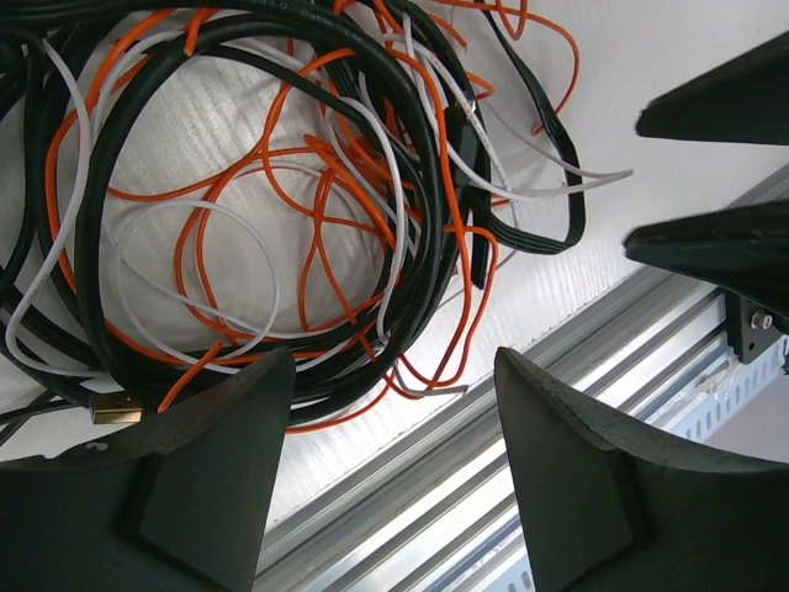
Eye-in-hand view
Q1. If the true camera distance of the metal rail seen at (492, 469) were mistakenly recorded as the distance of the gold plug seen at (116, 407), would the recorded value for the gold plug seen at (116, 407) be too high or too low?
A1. Too high.

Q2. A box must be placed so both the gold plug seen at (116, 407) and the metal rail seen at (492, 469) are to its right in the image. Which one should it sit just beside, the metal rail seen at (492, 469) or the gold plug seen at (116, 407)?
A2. The gold plug.

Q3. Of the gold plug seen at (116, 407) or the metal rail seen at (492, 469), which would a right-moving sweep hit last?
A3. The metal rail.

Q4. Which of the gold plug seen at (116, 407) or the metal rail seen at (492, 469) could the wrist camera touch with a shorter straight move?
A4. The gold plug.

